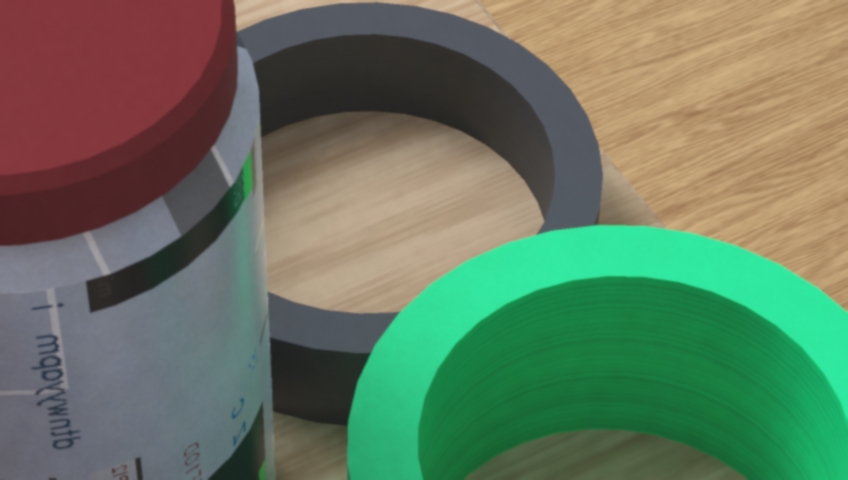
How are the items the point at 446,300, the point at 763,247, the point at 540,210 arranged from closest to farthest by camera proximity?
the point at 446,300 → the point at 540,210 → the point at 763,247

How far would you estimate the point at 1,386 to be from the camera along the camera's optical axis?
376 mm

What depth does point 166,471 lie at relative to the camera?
0.405 m

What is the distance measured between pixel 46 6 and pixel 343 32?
16.6cm

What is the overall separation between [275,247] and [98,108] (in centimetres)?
16.8

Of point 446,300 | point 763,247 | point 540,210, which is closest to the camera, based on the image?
point 446,300

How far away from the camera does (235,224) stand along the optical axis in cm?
38.1

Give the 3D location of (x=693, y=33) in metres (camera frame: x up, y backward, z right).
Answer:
(0.154, -1.854, 0.201)

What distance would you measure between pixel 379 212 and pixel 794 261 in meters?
1.213

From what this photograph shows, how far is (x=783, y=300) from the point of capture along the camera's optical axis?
1.488ft

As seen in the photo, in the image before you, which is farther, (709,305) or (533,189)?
(533,189)

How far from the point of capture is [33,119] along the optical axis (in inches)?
13.93

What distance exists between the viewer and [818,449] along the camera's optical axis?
45.5 centimetres

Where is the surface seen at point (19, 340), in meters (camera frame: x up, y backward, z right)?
(-0.015, -0.367, -0.060)

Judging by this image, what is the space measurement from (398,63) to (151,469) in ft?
0.517

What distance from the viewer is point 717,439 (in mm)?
485

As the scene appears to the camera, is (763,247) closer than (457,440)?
No

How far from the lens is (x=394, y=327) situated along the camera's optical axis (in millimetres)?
447

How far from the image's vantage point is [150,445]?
39.7 cm

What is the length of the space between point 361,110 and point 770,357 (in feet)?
0.423

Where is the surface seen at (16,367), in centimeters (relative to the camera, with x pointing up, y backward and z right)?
(-1.9, -37.2, -6.1)

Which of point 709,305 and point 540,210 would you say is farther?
point 540,210

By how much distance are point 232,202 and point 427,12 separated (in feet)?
0.545
